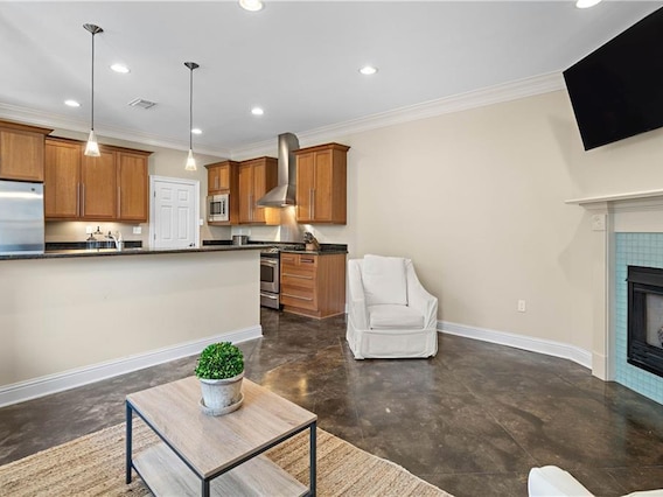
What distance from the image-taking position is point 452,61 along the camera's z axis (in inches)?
123

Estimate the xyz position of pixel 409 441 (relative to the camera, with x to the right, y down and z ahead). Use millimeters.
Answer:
(460, 1137, 2043)

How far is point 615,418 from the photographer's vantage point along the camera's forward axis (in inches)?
87.9

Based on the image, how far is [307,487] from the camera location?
1.55m

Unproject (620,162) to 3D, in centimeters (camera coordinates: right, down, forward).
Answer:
(239, -71, 279)

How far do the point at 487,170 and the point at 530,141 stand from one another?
0.50 m

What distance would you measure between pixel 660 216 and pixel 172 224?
653cm

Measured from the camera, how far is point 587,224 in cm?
313

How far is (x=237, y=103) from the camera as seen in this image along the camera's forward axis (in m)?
4.35

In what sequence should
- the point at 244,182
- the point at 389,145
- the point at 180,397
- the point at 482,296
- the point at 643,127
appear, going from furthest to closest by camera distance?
the point at 244,182
the point at 389,145
the point at 482,296
the point at 643,127
the point at 180,397

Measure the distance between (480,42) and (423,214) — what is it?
2015 millimetres

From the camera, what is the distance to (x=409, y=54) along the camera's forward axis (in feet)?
9.88

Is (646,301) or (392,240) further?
(392,240)

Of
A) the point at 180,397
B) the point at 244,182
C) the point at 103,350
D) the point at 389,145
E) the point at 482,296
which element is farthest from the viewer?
the point at 244,182

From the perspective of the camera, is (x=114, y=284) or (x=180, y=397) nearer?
(x=180, y=397)

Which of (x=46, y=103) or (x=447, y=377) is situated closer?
(x=447, y=377)

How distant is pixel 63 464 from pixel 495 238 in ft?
12.9

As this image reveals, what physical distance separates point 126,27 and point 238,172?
3.95 m

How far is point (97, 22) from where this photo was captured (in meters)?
2.67

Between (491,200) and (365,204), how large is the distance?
1.75 m

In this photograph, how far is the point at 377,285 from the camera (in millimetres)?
3905

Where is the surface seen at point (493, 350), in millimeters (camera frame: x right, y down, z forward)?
(1678, 1058, 3556)

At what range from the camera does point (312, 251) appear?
16.8ft
